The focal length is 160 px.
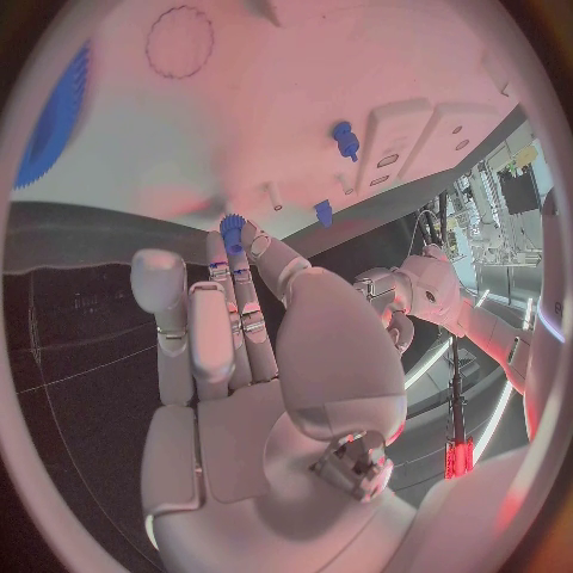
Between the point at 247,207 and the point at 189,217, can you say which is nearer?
the point at 189,217

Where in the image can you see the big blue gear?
(50, 106)

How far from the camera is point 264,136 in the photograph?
7.7cm

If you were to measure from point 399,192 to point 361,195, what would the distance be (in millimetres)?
125

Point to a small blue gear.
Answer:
[232, 226]

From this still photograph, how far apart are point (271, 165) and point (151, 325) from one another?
625 millimetres

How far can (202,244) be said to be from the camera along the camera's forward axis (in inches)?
7.42

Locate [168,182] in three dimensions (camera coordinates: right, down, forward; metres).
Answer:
(-0.068, -0.051, 0.076)

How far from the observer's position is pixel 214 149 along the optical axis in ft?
0.238

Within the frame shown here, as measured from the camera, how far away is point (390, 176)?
5.80 inches

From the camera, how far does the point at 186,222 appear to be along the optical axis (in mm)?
123

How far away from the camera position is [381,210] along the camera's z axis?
1.049 feet

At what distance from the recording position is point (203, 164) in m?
0.078

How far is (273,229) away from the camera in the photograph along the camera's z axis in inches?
8.91

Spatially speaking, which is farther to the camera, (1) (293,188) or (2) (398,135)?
(1) (293,188)

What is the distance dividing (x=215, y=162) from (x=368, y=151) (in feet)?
0.387

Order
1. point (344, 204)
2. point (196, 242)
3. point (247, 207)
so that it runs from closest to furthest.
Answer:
point (247, 207) < point (196, 242) < point (344, 204)

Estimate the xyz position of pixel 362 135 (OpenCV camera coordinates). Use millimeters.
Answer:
(62, -92, 93)

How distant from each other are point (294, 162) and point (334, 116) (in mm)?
42
